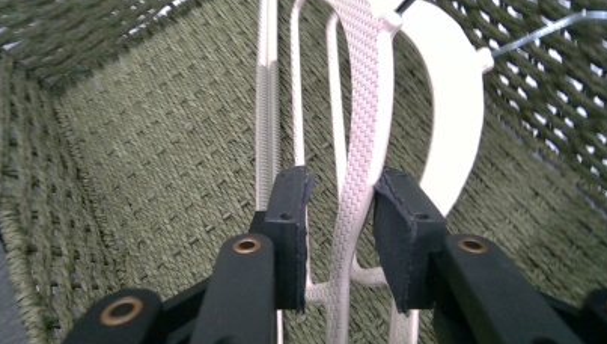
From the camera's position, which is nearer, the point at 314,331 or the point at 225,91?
the point at 314,331

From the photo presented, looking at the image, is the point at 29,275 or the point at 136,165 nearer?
the point at 29,275

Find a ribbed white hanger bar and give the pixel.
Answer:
[357, 168]

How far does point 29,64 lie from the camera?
9.71 inches

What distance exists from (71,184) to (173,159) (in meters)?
0.067

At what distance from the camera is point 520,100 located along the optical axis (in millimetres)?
184

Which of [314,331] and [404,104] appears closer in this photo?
[314,331]

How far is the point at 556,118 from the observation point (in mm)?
171

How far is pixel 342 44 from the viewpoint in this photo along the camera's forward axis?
0.236 m

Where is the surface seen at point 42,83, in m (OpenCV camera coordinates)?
(-0.207, -0.070, 0.259)

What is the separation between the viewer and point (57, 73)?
263 millimetres

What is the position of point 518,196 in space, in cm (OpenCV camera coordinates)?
(12.3, 1.4, 18.4)

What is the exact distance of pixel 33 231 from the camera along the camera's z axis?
161 millimetres

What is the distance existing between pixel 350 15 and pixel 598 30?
11.0 centimetres

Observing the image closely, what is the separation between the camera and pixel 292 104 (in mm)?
228

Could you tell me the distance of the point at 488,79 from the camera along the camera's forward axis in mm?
195

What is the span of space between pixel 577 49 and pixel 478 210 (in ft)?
0.294

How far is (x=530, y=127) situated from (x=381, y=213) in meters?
0.154
